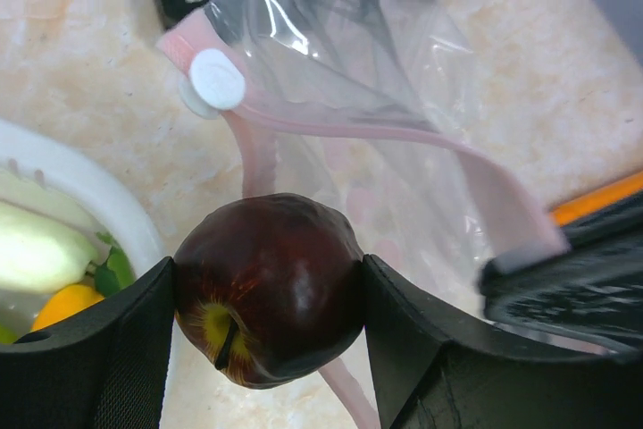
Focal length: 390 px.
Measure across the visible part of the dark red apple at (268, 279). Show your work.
Actual size ≈ 6.3 cm
Opposite edges: (265, 196), (272, 386)
Size in the image = sqrt((272 - 265)^2 + (386 - 196)^2) = 190 px
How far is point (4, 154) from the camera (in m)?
0.164
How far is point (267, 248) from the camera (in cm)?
12.1
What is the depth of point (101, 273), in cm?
26.5
